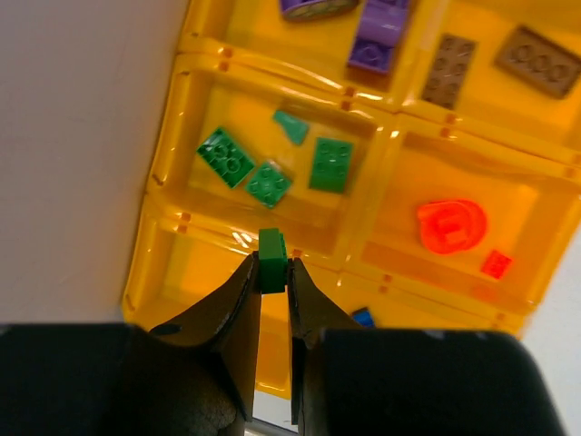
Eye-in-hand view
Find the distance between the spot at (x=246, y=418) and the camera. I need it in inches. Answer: The spot at (x=246, y=418) sits about 3.9 inches away.
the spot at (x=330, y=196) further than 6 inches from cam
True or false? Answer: True
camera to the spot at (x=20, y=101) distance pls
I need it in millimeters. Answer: The camera is 163 millimeters from the spot at (x=20, y=101).
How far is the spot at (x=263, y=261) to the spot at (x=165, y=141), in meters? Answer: approx 0.200 meters
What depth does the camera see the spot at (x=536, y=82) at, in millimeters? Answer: I'd estimate 284 millimeters.
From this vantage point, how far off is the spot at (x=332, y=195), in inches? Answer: 12.9 inches.
